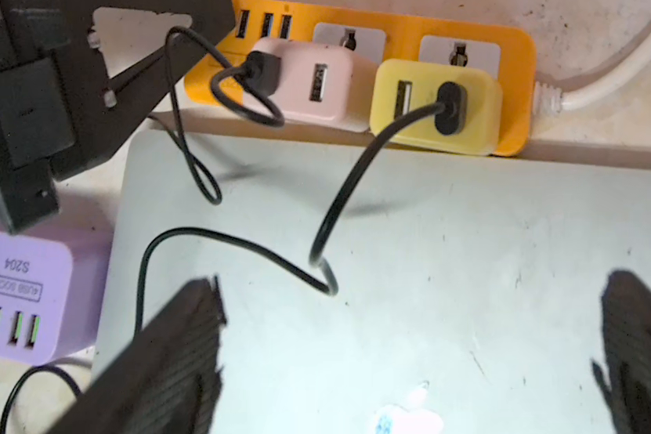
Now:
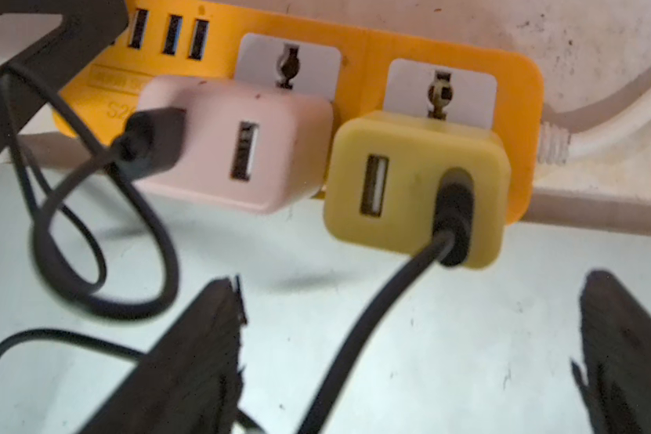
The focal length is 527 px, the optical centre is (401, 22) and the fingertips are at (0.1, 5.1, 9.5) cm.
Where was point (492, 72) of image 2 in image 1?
[497, 42]
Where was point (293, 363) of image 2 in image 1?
[355, 269]
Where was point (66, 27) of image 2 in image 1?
[196, 25]
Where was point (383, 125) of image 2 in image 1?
[408, 63]
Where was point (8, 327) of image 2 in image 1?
[159, 230]
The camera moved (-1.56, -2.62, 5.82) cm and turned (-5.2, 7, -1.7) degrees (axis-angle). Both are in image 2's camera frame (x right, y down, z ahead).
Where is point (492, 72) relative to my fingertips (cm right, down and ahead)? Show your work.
In image 1: (497, 42)
Lens distortion: small
With the camera's turn undone = (497, 42) rotated by (5.2, -7, 1.7) degrees = (432, -4)
Parallax in y = -4 − 72 = -76 px
Pixels from centre = -4 − 22 = -26 px
Depth = (focal length × move down − pixels from centre × move ahead) / parallax = (527 × (-2.62) − (-26) × 5.82) / (-76) = (-1380.74 − (-151.32)) / (-76) = -1229.42 / (-76) = 16.2 cm
Right of the camera = (x − centre x) × depth / focal length = (492 − 401) × 16.2 / 527 = 2.8 cm
Down from the camera = (y − centre y) × depth / focal length = (72 − 22) × 16.2 / 527 = 1.5 cm
From the fingertips = (right, down, depth) − fingertips = (2.8, 1.5, 16.2) − (0.1, 5.1, 9.5) = (2.7, -3.6, 6.7) cm
If I closed now, would that point be between the fingertips? no
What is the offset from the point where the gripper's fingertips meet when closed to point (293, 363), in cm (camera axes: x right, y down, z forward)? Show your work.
In image 1: (355, 269)
Lens distortion: small
With the camera's turn undone = (355, 269) rotated by (5.2, -7, 1.7) degrees = (285, 214)
Parallax in y = 214 − 363 = -149 px
Pixels from centre = 214 − 22 = 192 px
Depth = (focal length × move down − pixels from centre × move ahead) / parallax = (527 × (-2.62) − 192 × 5.82) / (-149) = (-1380.74 − 1117.44) / (-149) = -2498.18 / (-149) = 16.8 cm
Right of the camera ≈ -3.5 cm
Down from the camera ≈ 10.1 cm
From the fingertips = (right, down, depth) − fingertips = (-3.5, 10.1, 16.8) − (0.1, 5.1, 9.5) = (-3.6, 5.0, 7.3) cm
If I closed now, would that point be between the fingertips? no
